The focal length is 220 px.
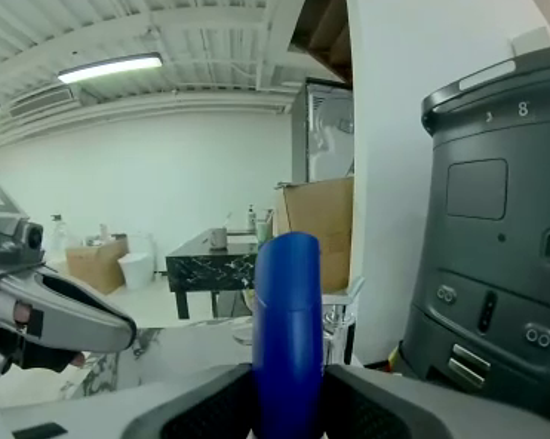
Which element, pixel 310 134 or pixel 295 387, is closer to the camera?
pixel 295 387

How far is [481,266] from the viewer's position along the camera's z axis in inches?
13.68

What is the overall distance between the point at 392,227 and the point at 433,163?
260 millimetres

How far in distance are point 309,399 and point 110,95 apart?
4.447m

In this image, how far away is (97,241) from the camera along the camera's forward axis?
108.76 inches

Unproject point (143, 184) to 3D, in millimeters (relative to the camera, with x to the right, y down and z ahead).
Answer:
(-1977, -569, 3165)

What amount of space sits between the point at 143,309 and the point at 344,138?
2.676 meters

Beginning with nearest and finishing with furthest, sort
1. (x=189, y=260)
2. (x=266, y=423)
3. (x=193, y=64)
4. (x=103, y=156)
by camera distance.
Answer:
(x=266, y=423), (x=189, y=260), (x=193, y=64), (x=103, y=156)

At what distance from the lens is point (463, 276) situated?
389 millimetres

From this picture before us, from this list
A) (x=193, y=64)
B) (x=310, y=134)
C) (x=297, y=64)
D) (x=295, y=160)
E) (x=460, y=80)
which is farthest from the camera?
(x=193, y=64)

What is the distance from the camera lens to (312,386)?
7.3cm

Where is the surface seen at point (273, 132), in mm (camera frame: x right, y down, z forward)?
(-30, -1335, 3411)

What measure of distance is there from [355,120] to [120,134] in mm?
3650

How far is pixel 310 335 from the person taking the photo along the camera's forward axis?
8.2cm

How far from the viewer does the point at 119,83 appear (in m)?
2.736

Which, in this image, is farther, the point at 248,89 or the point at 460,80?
the point at 248,89

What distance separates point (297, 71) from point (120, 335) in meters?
3.159

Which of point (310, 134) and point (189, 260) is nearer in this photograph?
point (189, 260)

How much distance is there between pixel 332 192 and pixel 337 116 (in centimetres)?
102.2

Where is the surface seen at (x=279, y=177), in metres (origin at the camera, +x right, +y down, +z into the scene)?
(0.065, -0.649, 3.442)

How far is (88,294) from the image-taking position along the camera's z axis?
14.3 cm

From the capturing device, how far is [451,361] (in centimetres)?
36.3

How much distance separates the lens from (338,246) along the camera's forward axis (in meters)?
0.838
